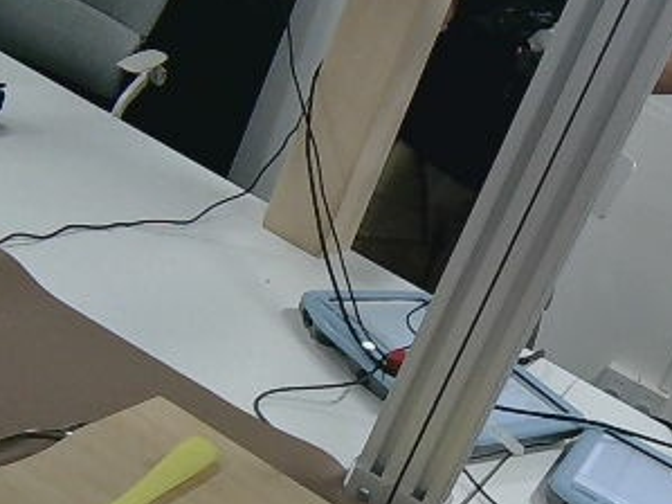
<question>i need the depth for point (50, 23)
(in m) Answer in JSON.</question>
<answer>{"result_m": 2.705}</answer>
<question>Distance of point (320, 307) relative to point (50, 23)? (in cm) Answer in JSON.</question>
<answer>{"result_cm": 178.3}</answer>
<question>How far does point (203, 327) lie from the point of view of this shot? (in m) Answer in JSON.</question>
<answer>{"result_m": 1.087}</answer>
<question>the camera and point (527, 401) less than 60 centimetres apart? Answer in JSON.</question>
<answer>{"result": false}</answer>
